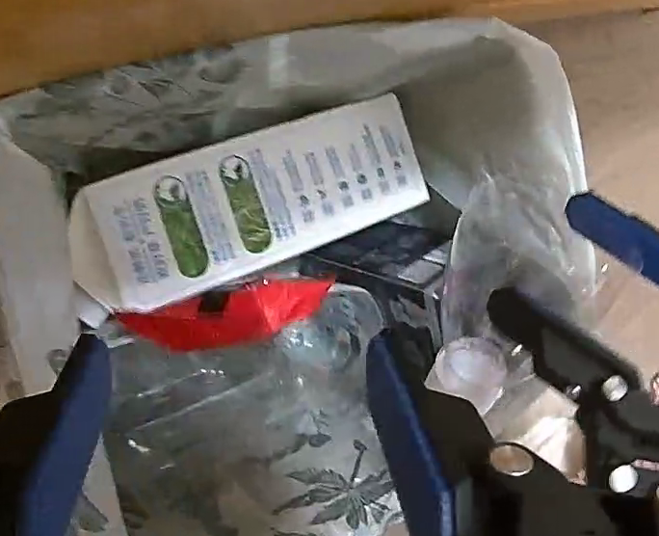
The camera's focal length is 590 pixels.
Q: How far is the spot at pixel x=165, y=121 to the spot at pixel x=542, y=47? [mm] Number only.
A: 194
Q: depth of the spot at pixel x=195, y=208
[mm] Number only.
A: 299
Q: Distance of the spot at pixel x=422, y=31 from the lens? [mm] Number only.
A: 241
Q: Tell me how far into the scene the spot at pixel x=487, y=71 sits, measured from the camera. [mm] Number only.
A: 306
